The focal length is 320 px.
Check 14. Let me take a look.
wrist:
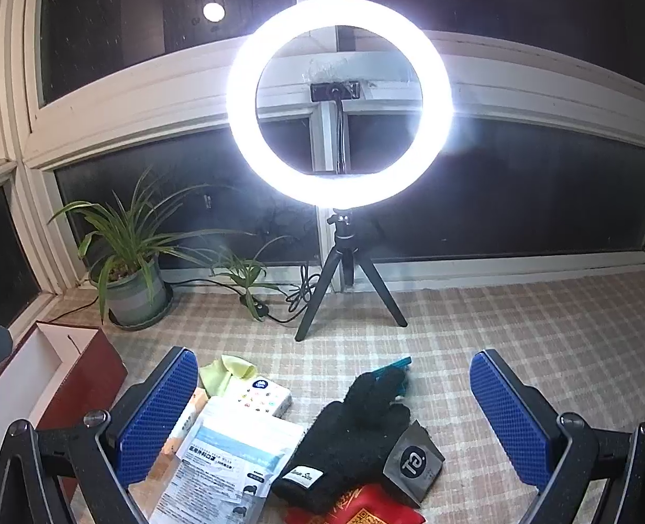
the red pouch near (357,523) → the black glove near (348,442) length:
9.8cm
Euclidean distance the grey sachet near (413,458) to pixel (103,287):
47.7cm
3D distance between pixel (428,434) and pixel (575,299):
43.9cm
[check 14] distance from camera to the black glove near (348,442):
30.8cm
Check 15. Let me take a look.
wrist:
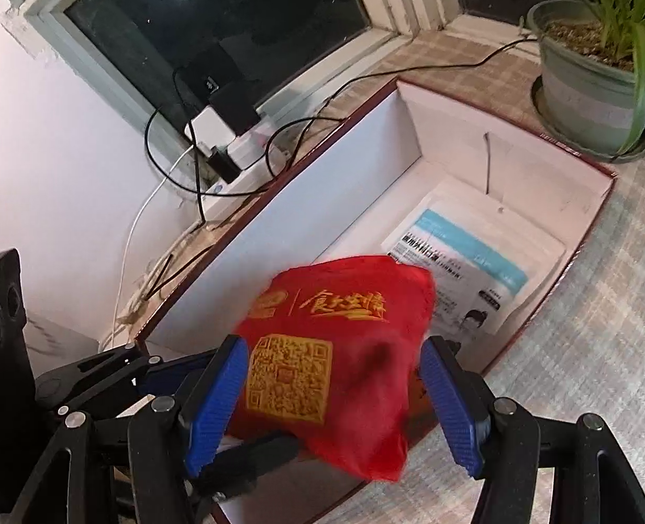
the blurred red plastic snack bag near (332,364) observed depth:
12.9cm
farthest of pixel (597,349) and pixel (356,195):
pixel (356,195)
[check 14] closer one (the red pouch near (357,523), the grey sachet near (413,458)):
the red pouch
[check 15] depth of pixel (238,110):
34.8cm
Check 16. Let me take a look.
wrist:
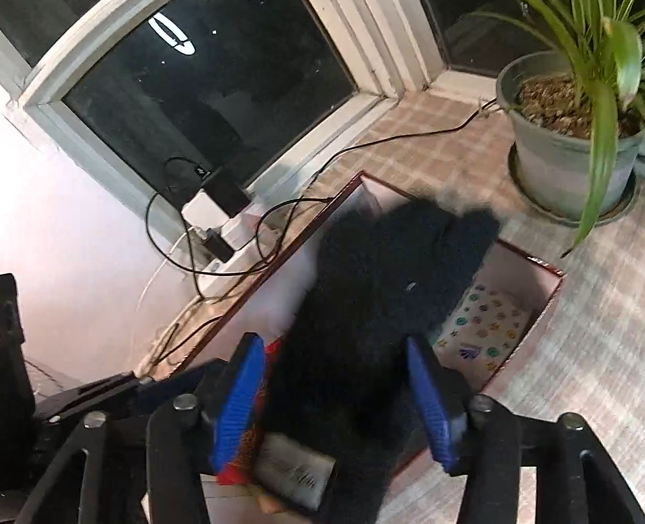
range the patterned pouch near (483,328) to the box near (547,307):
6.9cm
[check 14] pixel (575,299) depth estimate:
50.5cm
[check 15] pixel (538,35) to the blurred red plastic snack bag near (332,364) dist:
30.1cm
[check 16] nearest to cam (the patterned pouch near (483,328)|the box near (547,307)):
the box
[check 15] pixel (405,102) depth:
25.0cm
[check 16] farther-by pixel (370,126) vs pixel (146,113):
13.5cm
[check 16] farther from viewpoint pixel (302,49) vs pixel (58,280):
pixel (302,49)
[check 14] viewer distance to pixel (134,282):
49.8cm
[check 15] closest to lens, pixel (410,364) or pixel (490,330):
pixel (410,364)
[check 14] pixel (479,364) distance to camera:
10.0cm
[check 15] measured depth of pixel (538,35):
17.9cm
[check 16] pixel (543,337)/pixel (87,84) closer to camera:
pixel (543,337)
